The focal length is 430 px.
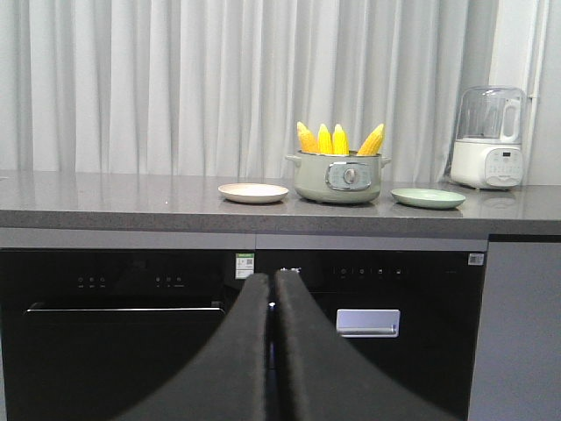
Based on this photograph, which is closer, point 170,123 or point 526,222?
point 526,222

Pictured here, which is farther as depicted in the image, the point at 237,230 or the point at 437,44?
the point at 437,44

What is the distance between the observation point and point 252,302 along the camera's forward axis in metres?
0.098

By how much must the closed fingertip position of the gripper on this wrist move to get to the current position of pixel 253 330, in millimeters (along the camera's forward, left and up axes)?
(-32, 4, 2)

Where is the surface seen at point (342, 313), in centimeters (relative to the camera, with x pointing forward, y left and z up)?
(105.0, -17.1, -29.2)

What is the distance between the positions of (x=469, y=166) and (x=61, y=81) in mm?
1465

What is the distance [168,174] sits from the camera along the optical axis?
1.626m

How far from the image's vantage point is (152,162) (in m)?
1.610

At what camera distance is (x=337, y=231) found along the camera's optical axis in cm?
102.6

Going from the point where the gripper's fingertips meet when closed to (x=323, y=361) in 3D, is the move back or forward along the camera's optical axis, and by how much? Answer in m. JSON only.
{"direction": "back", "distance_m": 0.044}

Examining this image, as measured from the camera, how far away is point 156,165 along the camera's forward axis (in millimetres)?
1614

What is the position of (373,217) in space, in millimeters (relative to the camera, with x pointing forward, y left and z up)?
(1026, -242, -59)

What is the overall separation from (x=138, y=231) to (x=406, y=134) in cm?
110.7

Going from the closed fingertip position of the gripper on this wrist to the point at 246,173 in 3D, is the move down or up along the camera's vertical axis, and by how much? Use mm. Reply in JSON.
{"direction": "up", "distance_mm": 102}

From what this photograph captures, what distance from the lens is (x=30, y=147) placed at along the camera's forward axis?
1.597 m

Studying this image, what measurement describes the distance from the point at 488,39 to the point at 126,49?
4.410ft

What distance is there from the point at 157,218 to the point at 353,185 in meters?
0.504

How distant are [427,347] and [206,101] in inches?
42.86

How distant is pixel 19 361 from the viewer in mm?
1019

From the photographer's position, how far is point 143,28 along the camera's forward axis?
1.546 meters

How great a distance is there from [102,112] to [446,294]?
1.286 m

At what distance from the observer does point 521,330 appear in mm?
1144

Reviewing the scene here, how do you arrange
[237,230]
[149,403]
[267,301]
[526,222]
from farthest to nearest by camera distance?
1. [526,222]
2. [237,230]
3. [267,301]
4. [149,403]

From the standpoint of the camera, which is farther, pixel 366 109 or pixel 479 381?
pixel 366 109

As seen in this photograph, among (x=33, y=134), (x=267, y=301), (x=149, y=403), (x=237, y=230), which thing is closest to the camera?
(x=149, y=403)

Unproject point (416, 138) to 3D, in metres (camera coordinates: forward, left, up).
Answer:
(1.675, -0.558, 0.207)

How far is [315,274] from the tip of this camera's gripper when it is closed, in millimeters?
944
